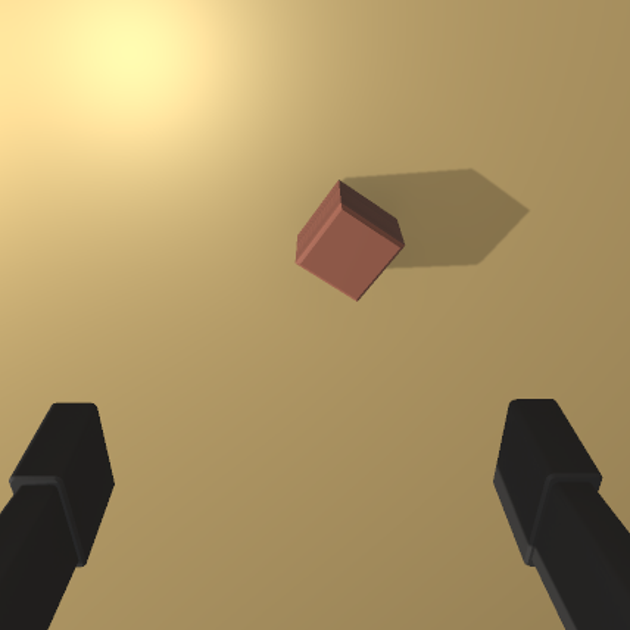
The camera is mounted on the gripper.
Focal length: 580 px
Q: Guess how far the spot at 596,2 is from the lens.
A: The camera is 19.4 cm from the spot at 596,2.
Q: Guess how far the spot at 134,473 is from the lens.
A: The camera is 30.8 cm from the spot at 134,473.
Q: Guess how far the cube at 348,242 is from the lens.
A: The camera is 20.8 cm from the cube at 348,242.
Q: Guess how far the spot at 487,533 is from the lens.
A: The camera is 32.9 cm from the spot at 487,533.
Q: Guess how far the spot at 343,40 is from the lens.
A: The camera is 20.0 cm from the spot at 343,40.
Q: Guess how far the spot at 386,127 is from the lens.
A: The camera is 21.5 cm from the spot at 386,127.
